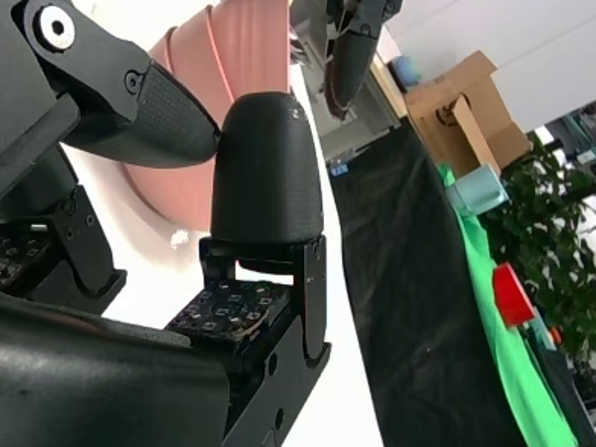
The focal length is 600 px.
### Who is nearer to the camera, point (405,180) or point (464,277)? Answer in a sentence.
Measured from the camera, the closer of point (405,180) and point (464,277) is point (464,277).

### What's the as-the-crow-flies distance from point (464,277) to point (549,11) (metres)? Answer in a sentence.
The 3D distance between point (464,277) and point (549,11) comes to 1.61 meters.

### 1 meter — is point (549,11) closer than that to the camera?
Nope

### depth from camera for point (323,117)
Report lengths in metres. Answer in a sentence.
The camera is separated from point (323,117) by 2.00 meters.

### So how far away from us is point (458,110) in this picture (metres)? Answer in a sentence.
In camera coordinates, point (458,110) has a depth of 1.94 meters.

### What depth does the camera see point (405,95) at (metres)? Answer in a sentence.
The distance between the lens and point (405,95) is 2.18 meters.

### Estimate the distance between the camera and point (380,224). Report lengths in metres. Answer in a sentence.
The distance from the camera to point (380,224) comes out to 1.07 meters.

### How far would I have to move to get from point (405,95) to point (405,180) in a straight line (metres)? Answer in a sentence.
The distance separating point (405,95) and point (405,180) is roughly 1.15 meters.

